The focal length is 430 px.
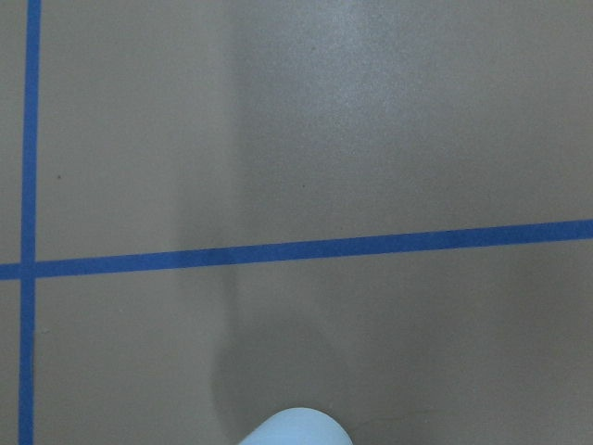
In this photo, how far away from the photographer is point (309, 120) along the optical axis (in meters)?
0.250

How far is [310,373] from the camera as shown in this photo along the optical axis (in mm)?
235

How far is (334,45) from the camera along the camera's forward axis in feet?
0.830

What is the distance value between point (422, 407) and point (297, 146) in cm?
15.8

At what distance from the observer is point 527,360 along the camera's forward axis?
0.221 m

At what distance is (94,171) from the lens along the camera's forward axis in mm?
265

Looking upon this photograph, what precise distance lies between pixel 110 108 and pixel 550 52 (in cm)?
26.0

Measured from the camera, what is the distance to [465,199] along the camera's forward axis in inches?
9.18

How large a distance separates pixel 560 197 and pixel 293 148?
147 mm

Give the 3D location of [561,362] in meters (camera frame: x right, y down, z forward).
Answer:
(0.136, 0.072, 0.218)

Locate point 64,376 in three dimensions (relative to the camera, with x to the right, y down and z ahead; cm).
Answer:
(-13.8, 9.3, 25.3)

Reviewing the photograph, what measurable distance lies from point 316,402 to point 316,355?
0.99 inches

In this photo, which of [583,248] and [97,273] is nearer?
[583,248]

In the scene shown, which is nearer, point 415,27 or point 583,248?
point 583,248

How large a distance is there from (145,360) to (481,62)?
0.256m

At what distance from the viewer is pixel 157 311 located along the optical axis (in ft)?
0.820

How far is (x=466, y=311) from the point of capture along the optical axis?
22.7 cm

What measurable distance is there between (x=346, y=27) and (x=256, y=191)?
0.111 m

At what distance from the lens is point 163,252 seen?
0.831 feet

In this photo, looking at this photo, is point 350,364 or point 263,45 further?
point 263,45

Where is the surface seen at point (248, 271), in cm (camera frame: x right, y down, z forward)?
(-2.7, 2.9, 24.5)
